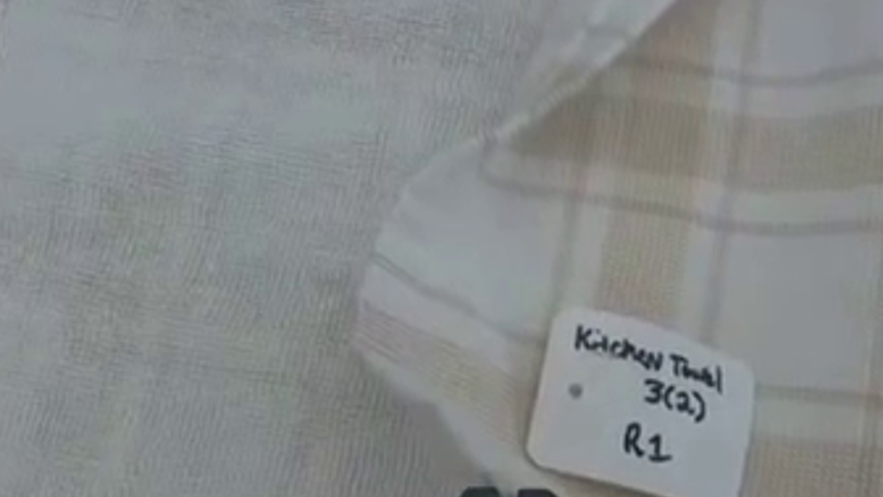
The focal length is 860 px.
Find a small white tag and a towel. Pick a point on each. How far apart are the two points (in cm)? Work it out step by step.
Small white tag: at (637, 411), depth ≈ 18.4 cm
Towel: at (448, 466), depth ≈ 18.8 cm
Gap in the image plane ≈ 4.3 cm
Depth gap = 18.8 - 18.4 = 0.4 cm
Straight-line distance = √(gap in the image plane² + depth gap²) = √(4.3² + 0.4²) = 4.3 cm
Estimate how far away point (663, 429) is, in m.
0.183
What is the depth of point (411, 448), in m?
0.194
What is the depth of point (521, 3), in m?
0.217
